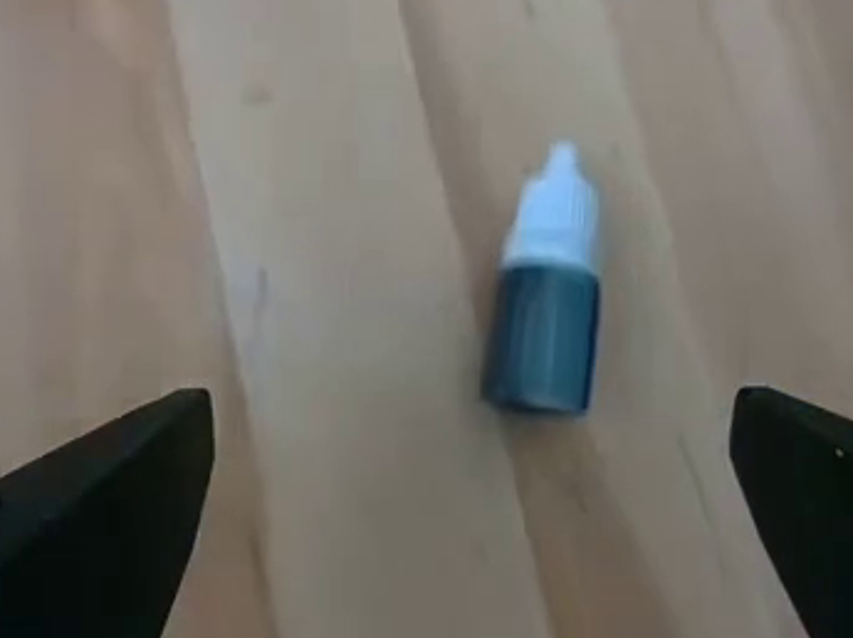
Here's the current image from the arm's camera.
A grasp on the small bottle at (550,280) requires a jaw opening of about 1.6 cm.
